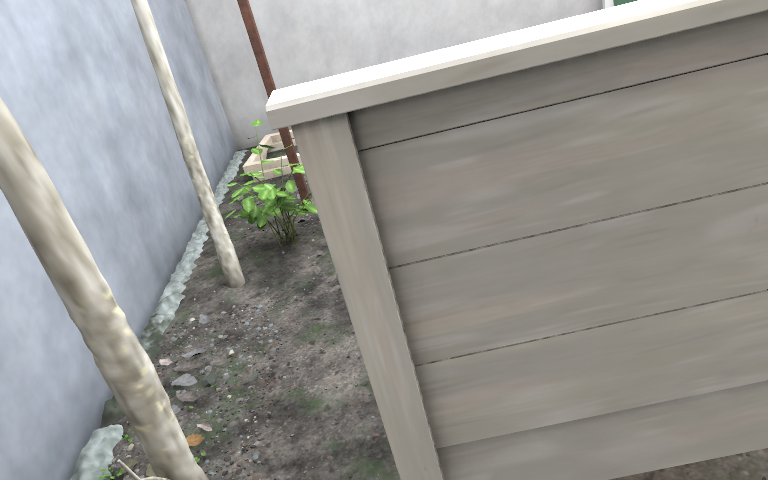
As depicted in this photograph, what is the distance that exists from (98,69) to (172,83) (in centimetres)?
36.4

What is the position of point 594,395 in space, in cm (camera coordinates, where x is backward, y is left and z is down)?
(-76.1, -26.0, 19.2)

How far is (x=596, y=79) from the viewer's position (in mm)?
579

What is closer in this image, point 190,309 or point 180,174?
point 190,309

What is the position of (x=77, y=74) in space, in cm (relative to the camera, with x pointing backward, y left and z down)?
(-219.8, 109.6, -59.2)

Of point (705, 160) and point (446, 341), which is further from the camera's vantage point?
point (446, 341)

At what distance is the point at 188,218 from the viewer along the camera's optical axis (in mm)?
2948

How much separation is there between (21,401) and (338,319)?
92.7 cm

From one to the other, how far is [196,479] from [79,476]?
18.13 inches

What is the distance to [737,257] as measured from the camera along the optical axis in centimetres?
67.9

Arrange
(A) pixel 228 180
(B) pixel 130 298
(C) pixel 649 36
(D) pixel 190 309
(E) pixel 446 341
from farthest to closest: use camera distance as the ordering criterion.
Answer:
(A) pixel 228 180 → (D) pixel 190 309 → (B) pixel 130 298 → (E) pixel 446 341 → (C) pixel 649 36

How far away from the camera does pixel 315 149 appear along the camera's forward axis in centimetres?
57.5

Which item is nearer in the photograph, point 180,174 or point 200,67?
point 180,174

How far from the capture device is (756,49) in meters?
0.57

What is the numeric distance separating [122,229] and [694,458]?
2.03m

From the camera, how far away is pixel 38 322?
1676 mm

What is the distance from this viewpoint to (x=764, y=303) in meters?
0.71

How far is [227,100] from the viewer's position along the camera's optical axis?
3967 mm

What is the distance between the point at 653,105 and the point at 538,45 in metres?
0.15

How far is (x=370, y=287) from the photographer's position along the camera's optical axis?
647 millimetres

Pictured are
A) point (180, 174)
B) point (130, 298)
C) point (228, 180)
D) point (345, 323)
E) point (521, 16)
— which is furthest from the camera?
point (521, 16)

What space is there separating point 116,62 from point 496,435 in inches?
93.40

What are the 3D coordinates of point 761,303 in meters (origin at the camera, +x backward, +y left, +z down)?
(-0.709, -0.435, 0.073)
